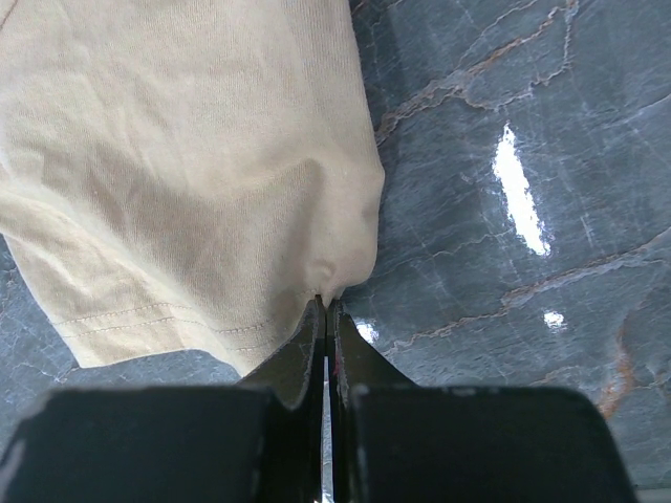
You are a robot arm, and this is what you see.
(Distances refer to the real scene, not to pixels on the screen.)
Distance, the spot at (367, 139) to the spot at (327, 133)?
1.3 centimetres

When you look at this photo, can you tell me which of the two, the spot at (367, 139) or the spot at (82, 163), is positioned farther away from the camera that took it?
the spot at (82, 163)

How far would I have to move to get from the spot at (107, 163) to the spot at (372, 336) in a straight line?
11.7 centimetres

